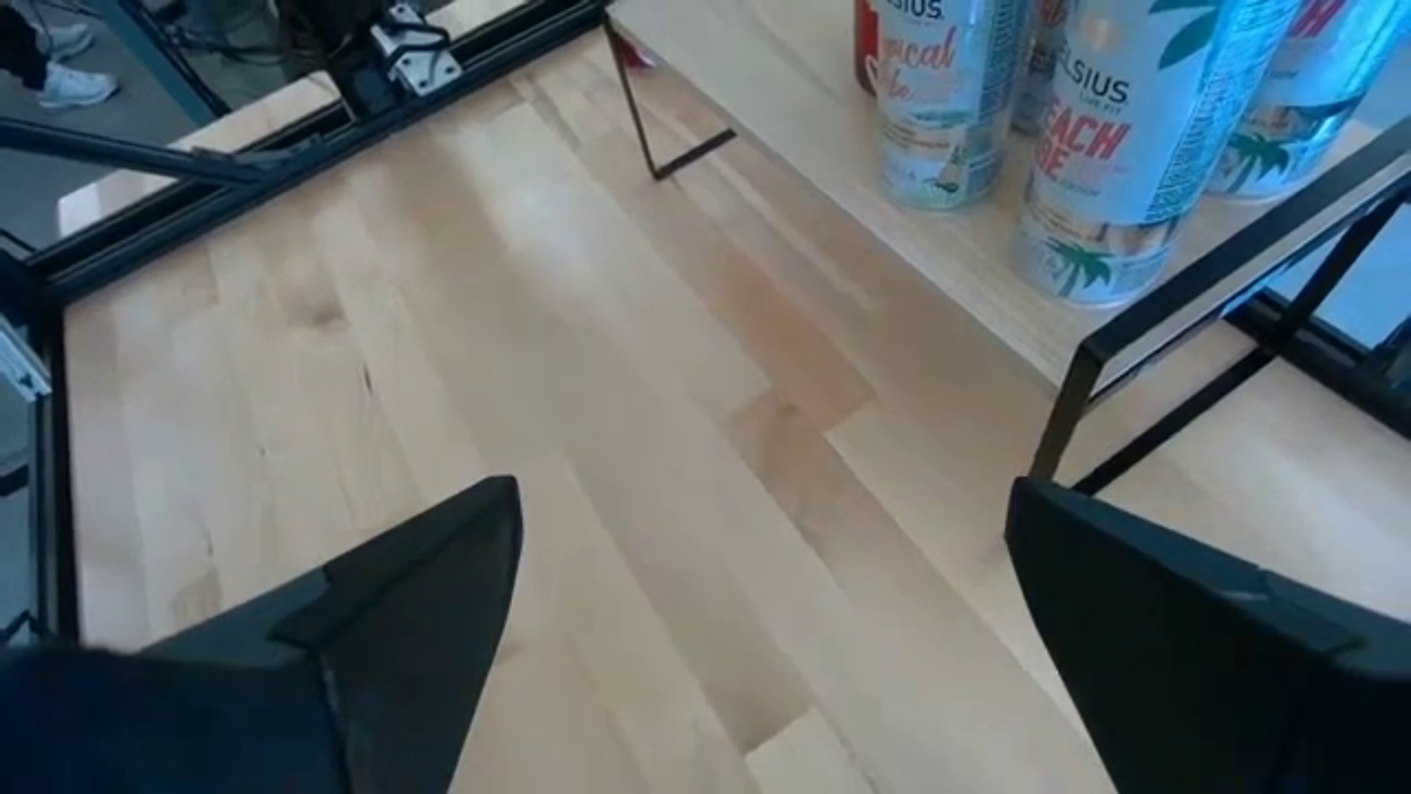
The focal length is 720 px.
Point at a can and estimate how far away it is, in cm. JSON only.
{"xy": [1162, 58], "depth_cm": 19.7}
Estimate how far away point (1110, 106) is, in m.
0.216
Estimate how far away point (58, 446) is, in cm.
56.6
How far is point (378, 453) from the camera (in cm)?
50.2
